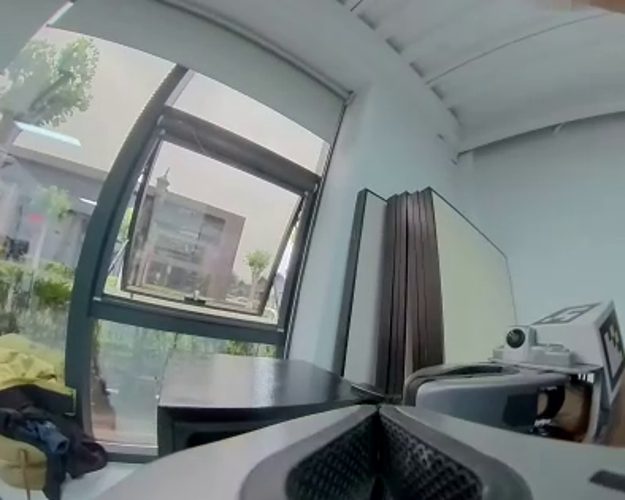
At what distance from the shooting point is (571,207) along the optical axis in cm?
92.3

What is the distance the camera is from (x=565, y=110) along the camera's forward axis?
0.982 metres

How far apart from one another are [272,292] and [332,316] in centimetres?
47.7

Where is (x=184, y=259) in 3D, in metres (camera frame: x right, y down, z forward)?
(-0.592, 0.029, 1.104)

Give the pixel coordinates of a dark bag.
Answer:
(26,424)

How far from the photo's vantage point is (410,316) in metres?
0.764

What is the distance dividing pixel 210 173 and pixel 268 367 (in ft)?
3.348

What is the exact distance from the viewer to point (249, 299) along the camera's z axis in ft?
4.188

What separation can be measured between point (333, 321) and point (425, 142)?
4.603 ft

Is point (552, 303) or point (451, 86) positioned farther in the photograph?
point (451, 86)

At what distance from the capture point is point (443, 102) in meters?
1.568

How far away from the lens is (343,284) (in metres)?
0.996

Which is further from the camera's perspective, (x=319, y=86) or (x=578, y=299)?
(x=319, y=86)

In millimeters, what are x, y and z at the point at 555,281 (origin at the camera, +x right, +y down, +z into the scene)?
(1349, 121, 901)

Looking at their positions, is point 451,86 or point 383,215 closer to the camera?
point 383,215

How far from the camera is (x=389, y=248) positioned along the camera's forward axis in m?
0.996

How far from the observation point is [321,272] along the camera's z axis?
3.448 feet

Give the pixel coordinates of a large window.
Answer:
[183, 232]

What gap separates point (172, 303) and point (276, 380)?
80.6 cm
